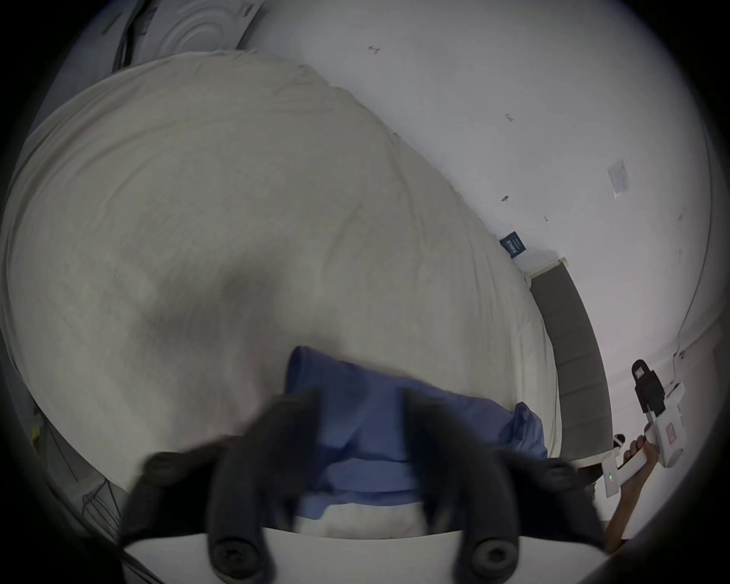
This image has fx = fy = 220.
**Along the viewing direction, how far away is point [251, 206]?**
20 centimetres

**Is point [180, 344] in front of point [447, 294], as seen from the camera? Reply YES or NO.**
YES

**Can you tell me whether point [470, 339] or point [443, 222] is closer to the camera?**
Point [470, 339]

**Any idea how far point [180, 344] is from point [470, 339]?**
41 centimetres

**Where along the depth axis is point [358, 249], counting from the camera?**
27 centimetres

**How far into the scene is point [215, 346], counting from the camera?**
14 centimetres

